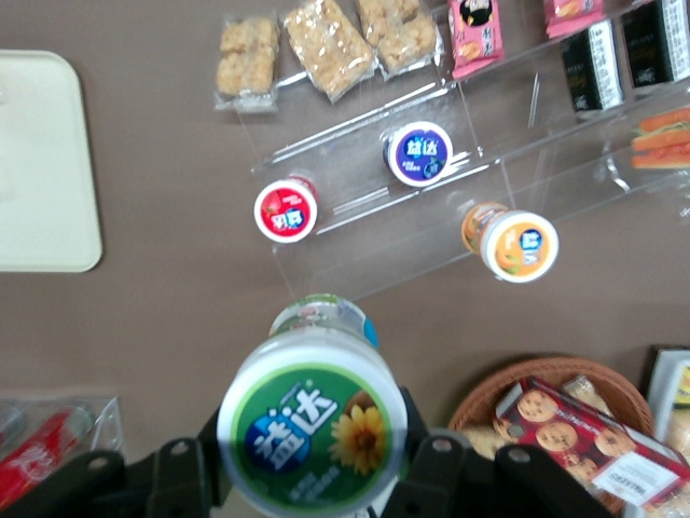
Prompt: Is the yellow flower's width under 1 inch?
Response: yes

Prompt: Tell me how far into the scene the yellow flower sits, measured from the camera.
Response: Close to 4.5 inches.

